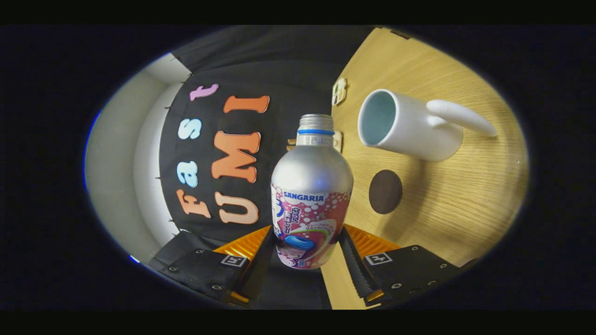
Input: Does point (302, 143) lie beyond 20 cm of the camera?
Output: No.
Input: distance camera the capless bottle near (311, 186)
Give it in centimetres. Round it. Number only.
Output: 9
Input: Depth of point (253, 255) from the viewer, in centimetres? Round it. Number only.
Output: 9
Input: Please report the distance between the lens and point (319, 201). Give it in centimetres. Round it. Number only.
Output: 10
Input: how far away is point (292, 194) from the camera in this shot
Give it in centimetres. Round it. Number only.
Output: 10
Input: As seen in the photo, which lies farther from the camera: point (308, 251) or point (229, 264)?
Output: point (308, 251)
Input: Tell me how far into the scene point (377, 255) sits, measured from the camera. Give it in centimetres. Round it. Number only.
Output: 7
